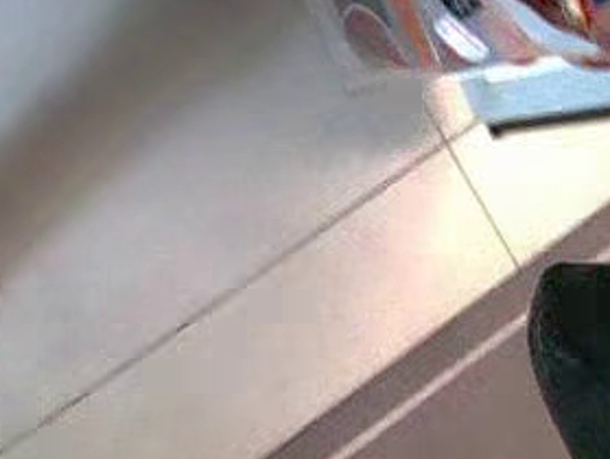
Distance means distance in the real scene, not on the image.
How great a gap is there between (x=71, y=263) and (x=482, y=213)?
1.005 ft

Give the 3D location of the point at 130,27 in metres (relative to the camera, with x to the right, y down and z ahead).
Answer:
(-0.113, -0.130, 0.564)

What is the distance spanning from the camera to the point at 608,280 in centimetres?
9.4

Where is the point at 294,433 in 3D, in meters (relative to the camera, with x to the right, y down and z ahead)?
(-0.009, 0.148, 0.652)

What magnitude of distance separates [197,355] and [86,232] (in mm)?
119

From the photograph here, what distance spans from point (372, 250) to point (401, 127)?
3.60 inches

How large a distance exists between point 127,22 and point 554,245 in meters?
0.363

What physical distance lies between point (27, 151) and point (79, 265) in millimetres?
86

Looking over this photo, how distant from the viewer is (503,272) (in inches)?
27.39

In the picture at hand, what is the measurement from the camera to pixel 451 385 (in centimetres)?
68.1

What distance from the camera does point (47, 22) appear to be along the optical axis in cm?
54.4

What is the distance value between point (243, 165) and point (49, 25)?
0.164 m

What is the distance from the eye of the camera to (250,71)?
60.5 centimetres

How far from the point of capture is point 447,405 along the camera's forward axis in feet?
2.226

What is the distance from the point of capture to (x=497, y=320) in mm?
694

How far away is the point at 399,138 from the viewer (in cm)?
66.3

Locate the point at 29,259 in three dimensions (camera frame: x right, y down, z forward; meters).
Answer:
(-0.184, 0.020, 0.578)

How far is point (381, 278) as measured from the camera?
2.190 feet
